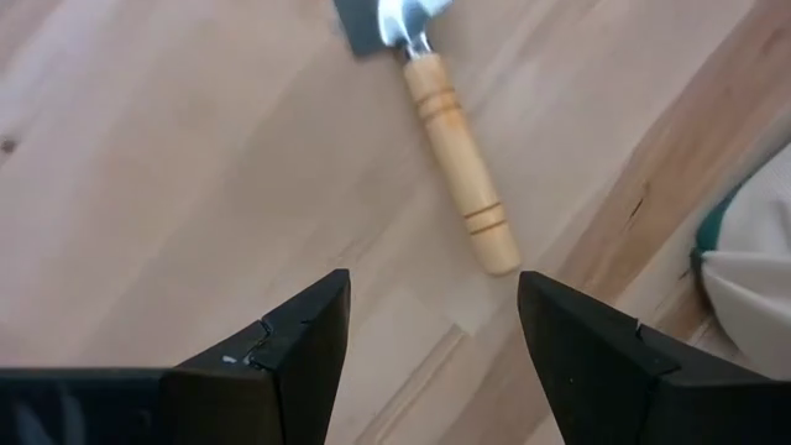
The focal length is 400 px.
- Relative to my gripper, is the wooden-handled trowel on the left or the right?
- Left.
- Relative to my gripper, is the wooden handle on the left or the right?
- Right.
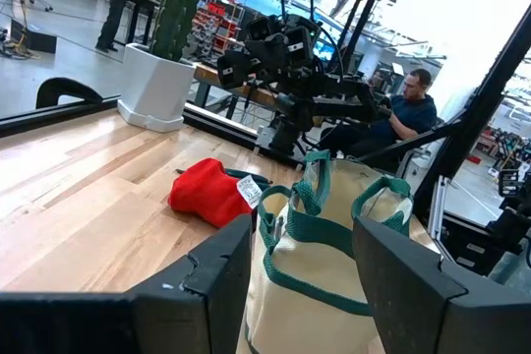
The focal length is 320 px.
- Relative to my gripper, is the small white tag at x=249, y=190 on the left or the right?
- Left.
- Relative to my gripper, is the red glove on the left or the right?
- Left.
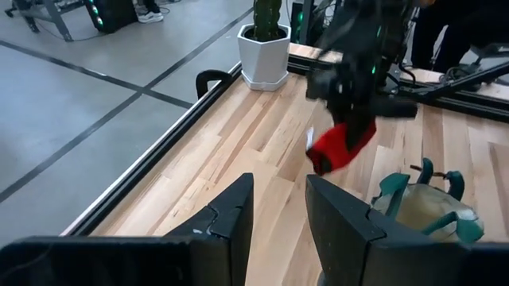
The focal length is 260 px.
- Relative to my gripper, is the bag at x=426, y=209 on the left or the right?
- Right.
